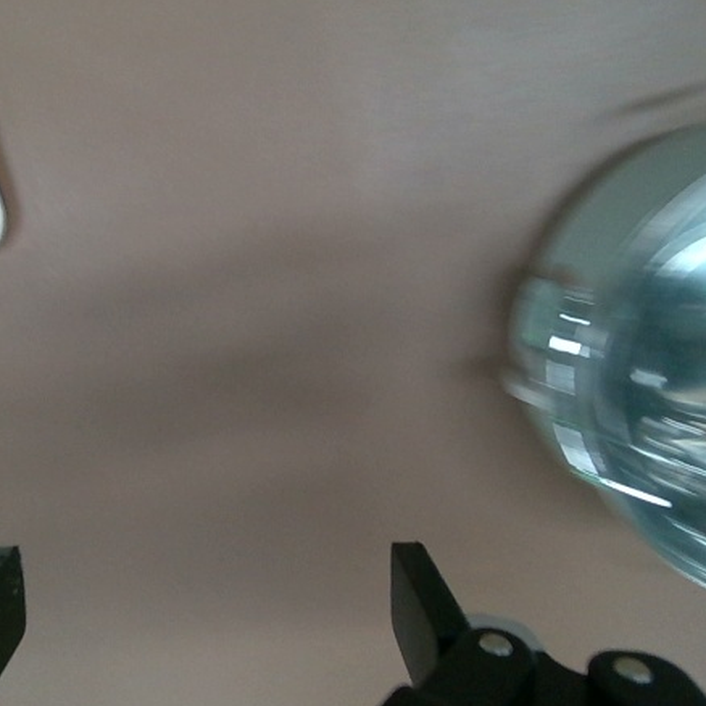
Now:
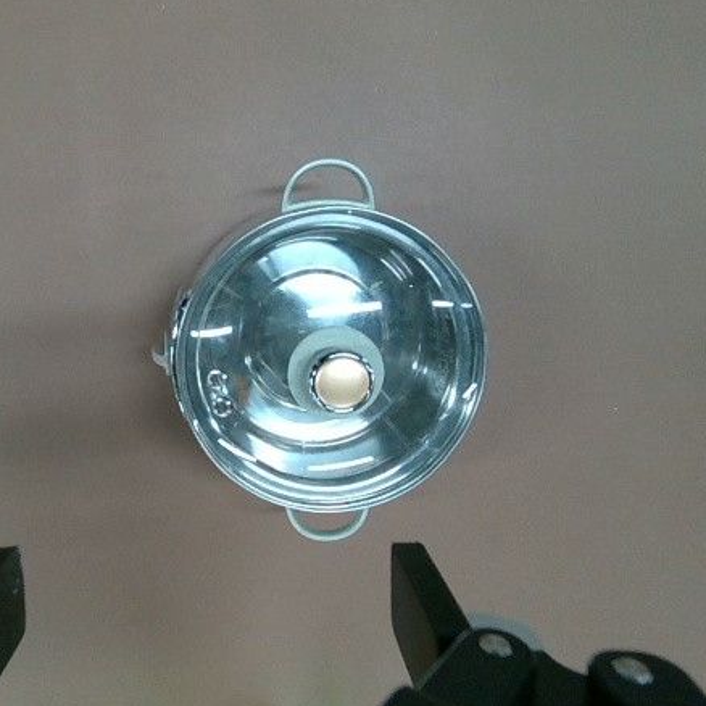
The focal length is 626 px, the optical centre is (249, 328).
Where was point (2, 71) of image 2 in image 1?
[224, 20]
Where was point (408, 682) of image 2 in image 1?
on the gripper
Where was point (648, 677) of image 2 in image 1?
on the gripper
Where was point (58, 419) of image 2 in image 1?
[357, 466]
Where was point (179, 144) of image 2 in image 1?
[490, 62]
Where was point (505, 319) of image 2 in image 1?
out of view
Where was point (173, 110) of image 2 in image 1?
[475, 13]
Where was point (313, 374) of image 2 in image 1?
out of view
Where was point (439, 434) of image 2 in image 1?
out of view
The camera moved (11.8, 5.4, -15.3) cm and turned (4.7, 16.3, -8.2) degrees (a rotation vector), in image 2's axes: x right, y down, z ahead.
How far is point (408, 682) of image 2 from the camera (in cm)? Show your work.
Match in image 1: it moves with the camera, so can't triangulate
Depth ≈ 66.7 cm
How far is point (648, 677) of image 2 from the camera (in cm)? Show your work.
Match in image 1: it moves with the camera, so can't triangulate
Depth ≈ 9.2 cm
